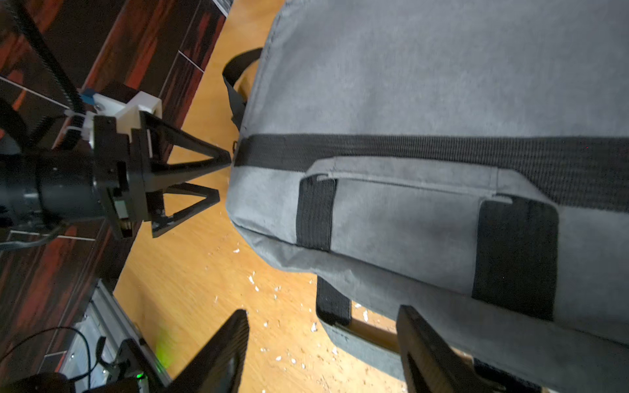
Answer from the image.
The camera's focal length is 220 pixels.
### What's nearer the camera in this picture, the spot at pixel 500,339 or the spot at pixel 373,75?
spot at pixel 500,339

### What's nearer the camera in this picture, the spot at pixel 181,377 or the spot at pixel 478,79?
spot at pixel 181,377

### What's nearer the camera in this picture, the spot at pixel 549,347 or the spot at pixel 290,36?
spot at pixel 549,347

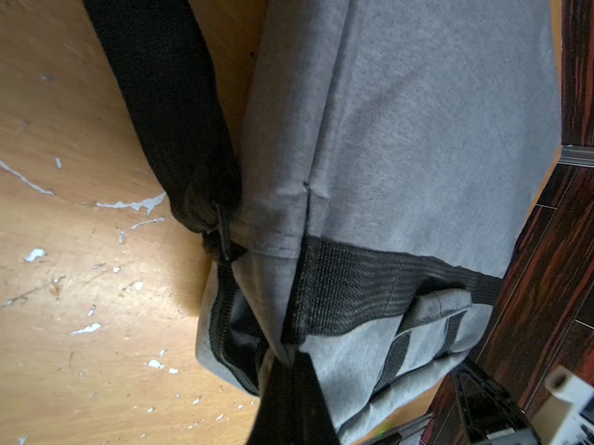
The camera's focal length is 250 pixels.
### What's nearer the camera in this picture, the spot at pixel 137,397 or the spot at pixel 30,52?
spot at pixel 30,52

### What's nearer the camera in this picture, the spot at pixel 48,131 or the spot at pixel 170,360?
spot at pixel 48,131

